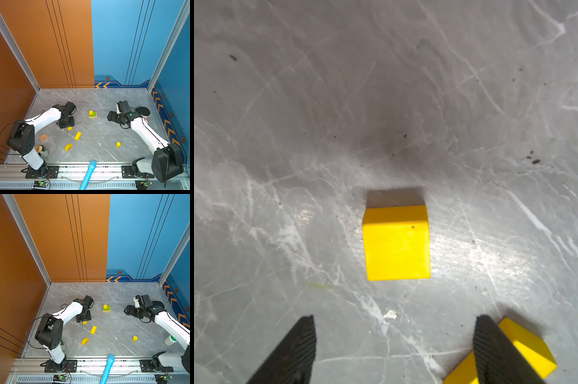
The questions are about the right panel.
> Judging by the image, how wide do you think the loose cube seen at (395, 242) is? Answer in a sentence.
In reality, the loose cube seen at (395, 242) is 30 mm wide.
